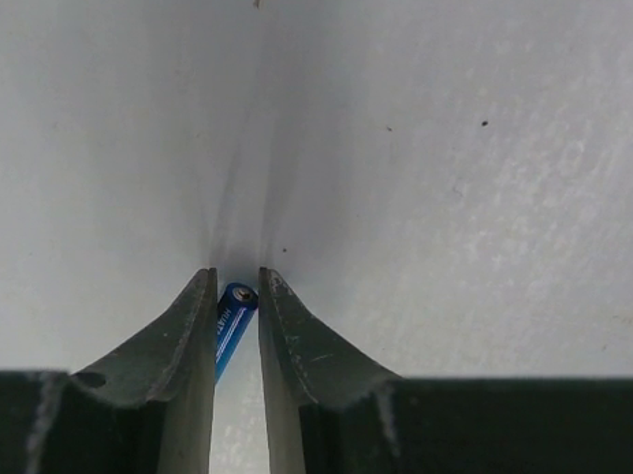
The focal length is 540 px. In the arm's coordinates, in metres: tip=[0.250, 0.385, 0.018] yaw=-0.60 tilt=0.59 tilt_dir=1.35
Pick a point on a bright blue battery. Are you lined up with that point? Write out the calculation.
Bright blue battery: at (238, 305)
Going straight down, the gripper lands at: (240, 278)
Gap right in the picture ~ 0.000 m
Gap up in the picture ~ -0.007 m
Picture right, in the arm's axes = (cos(yaw), sin(yaw)) = (cos(-0.60), sin(-0.60)) = (0.825, -0.565)
Picture up, in the arm's axes = (-sin(yaw), cos(yaw)) = (0.565, 0.825)
Move = gap right * picture right + gap up * picture up = 0.000 * (0.825, -0.565) + (-0.007) * (0.565, 0.825) = (-0.004, -0.006) m
New position = tip + move = (0.250, 0.385) + (-0.004, -0.006) = (0.246, 0.379) m
Distance to move = sqrt((-0.004)**2 + (-0.006)**2) = 0.007 m
Lined up (within 0.02 m)? 0.007 < 0.02, so yes
